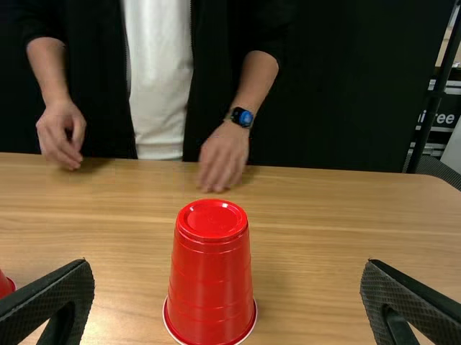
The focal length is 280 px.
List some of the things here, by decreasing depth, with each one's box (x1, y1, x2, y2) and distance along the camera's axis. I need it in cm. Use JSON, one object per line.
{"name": "black metal stand", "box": [407, 13, 461, 173], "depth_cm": 91.4}
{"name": "black smartwatch", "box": [225, 107, 254, 129], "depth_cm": 54.9}
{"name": "red plastic cup", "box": [163, 199, 257, 345], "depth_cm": 23.4}

